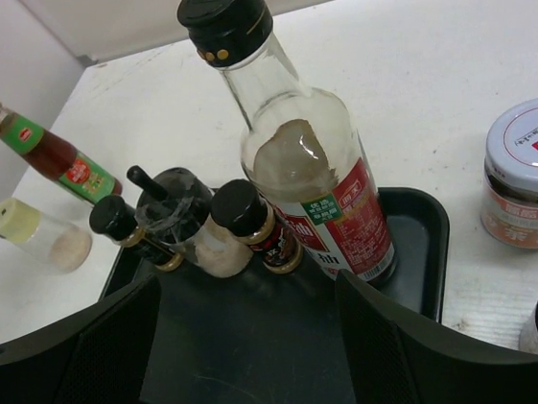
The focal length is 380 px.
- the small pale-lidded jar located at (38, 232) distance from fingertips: 0.39 m
